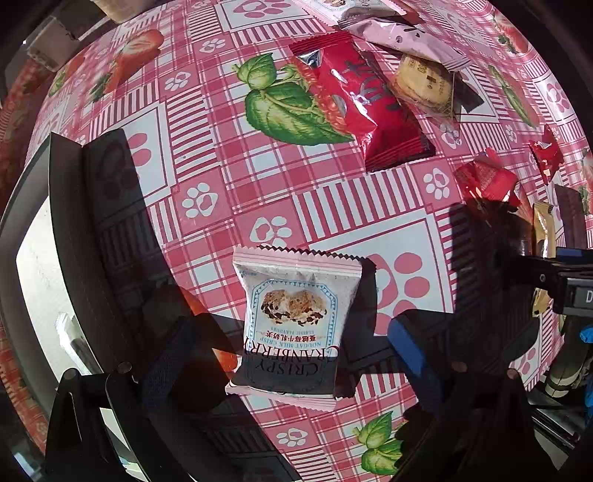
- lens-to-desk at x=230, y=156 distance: 4 inches
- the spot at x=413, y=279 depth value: 4 inches
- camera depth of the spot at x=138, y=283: 4 inches
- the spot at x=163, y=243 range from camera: 4 inches
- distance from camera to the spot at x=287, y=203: 4 inches
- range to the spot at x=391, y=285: 4 inches
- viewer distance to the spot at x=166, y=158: 4 inches
